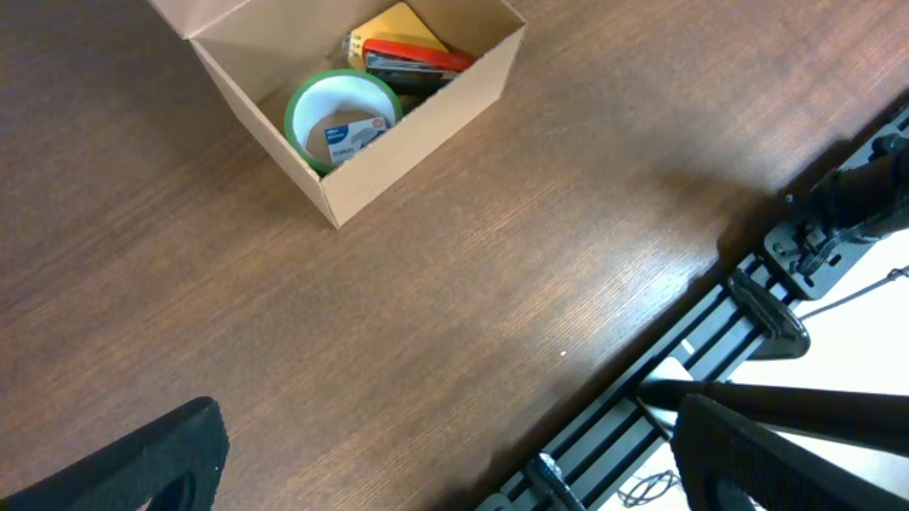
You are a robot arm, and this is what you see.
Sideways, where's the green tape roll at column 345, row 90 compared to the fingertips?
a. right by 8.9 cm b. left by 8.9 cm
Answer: b.
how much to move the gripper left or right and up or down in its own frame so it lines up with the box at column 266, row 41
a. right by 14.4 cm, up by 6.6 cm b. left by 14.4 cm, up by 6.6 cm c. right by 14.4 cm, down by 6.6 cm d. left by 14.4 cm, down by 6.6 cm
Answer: b.
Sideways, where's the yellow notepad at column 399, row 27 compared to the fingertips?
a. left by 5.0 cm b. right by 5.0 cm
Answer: a.
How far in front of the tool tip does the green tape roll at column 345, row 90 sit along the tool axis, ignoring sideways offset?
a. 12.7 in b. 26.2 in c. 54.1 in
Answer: a.
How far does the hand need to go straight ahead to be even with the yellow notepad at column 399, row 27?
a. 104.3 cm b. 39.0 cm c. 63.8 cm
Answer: b.
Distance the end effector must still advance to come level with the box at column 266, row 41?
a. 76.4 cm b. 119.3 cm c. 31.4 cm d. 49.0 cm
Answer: c.
